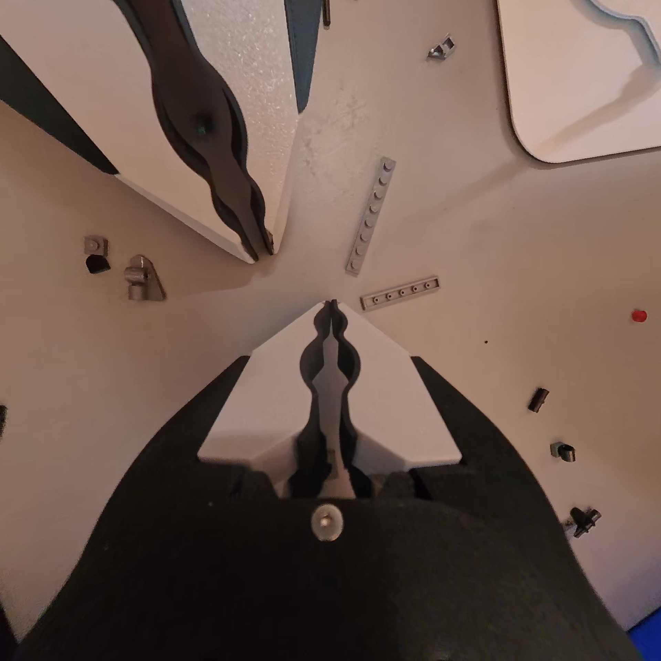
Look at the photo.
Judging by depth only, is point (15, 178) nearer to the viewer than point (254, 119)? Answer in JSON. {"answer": false}
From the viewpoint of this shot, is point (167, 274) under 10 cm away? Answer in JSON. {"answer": false}
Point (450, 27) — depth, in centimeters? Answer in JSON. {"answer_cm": 15.3}
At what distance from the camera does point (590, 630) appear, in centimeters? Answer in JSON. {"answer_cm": 4.1}
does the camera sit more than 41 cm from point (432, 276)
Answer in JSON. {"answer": false}
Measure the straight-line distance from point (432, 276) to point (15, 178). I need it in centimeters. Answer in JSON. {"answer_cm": 21.0}
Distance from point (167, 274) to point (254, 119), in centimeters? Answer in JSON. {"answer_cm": 8.8}
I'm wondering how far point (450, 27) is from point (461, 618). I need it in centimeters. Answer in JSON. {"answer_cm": 24.2}
